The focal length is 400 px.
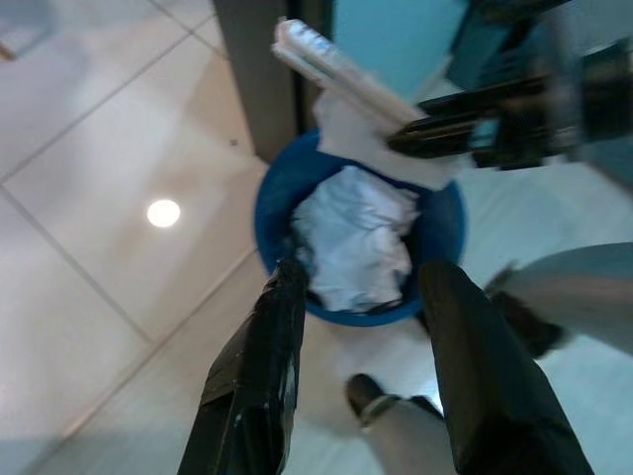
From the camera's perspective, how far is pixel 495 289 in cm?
48.5

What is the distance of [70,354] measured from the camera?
2.306 ft

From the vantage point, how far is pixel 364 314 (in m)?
0.619

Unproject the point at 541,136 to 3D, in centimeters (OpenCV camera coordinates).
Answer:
(12.5, -5.7, 22.8)

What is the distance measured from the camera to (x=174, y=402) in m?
0.677

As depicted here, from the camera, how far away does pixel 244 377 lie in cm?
6.6

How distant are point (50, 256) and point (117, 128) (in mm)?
307

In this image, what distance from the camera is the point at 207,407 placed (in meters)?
0.068

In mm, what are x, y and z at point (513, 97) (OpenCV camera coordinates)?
(109, -79, 229)

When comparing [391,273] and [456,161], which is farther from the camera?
[391,273]

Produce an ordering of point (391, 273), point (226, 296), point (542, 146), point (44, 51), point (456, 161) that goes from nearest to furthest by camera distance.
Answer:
point (542, 146), point (456, 161), point (391, 273), point (226, 296), point (44, 51)

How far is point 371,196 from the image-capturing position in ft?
2.088

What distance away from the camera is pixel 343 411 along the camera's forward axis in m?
0.673

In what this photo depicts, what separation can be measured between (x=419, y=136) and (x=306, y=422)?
560mm

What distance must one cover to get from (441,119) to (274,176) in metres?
0.344

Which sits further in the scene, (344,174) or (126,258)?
(126,258)

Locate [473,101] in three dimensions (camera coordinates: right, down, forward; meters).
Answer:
(0.092, -0.082, 0.245)

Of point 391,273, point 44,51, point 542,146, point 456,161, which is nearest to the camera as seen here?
point 542,146

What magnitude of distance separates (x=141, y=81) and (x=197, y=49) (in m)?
0.151

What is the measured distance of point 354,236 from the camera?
0.630 m

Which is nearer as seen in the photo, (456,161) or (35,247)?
(456,161)

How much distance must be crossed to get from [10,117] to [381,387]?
966mm

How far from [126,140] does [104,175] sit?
9.2 cm
